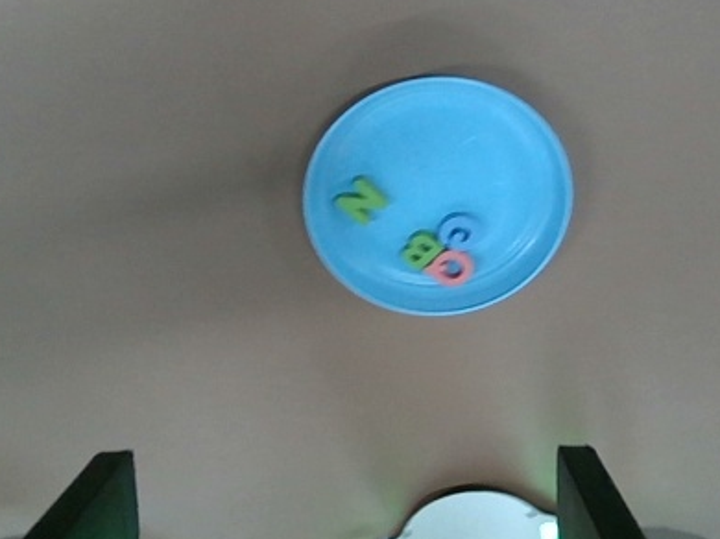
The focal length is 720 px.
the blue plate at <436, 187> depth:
55.1 cm
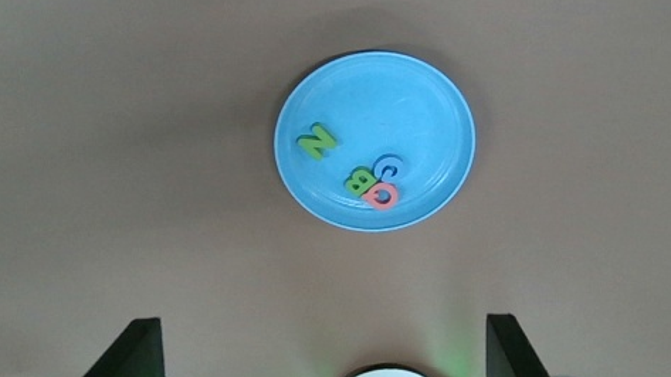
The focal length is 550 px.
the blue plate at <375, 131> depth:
56.1 cm
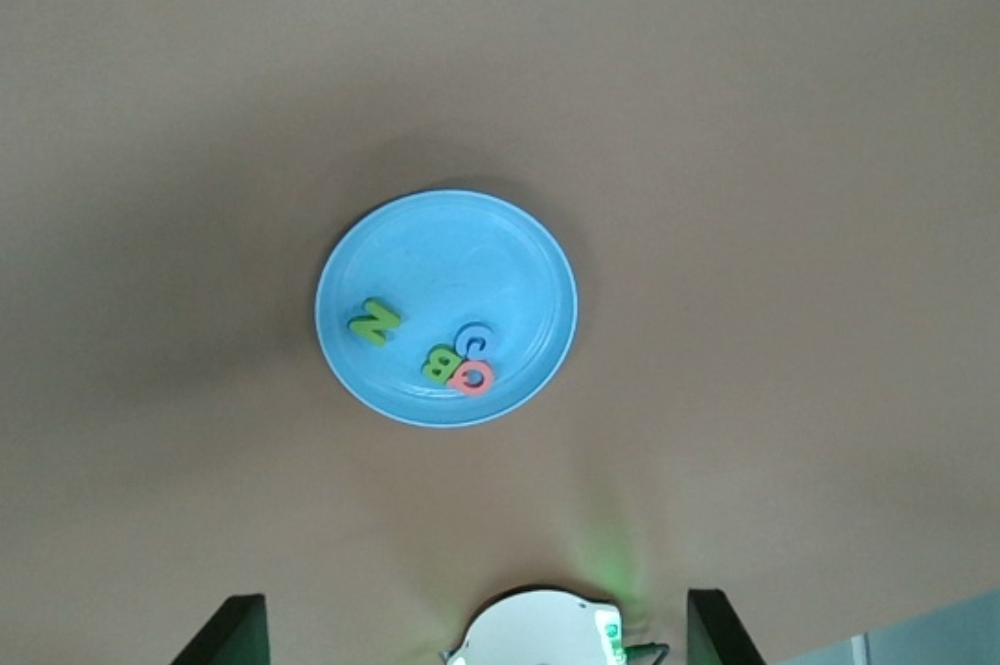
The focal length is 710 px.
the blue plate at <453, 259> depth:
54.4 cm
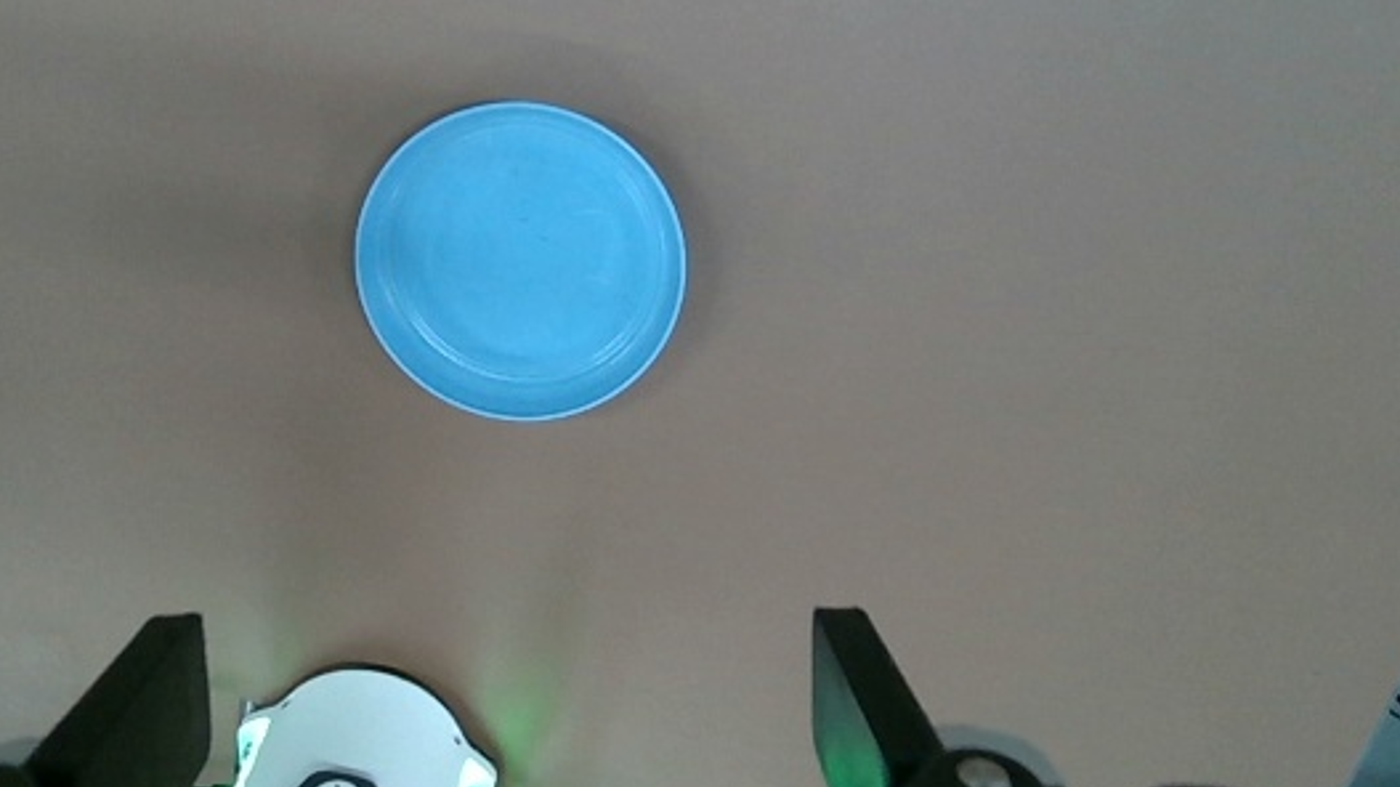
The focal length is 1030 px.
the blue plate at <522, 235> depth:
63.1 cm
